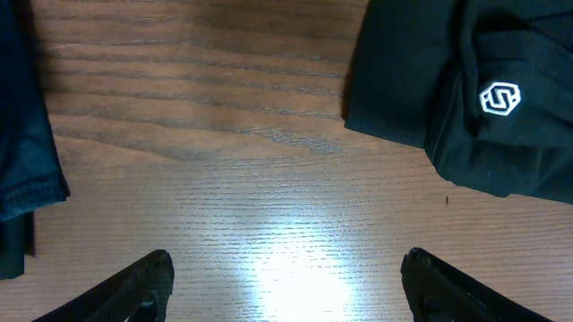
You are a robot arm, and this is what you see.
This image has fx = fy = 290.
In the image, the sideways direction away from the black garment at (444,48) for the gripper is left.
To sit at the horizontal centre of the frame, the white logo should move left.
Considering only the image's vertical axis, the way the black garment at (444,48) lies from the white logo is up.
